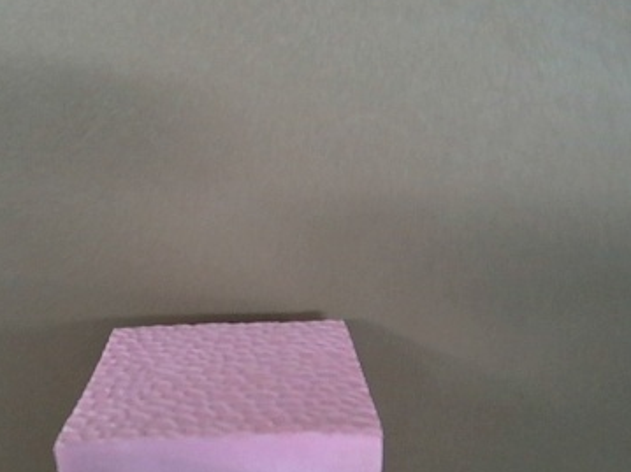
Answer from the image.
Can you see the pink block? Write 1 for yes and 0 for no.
1

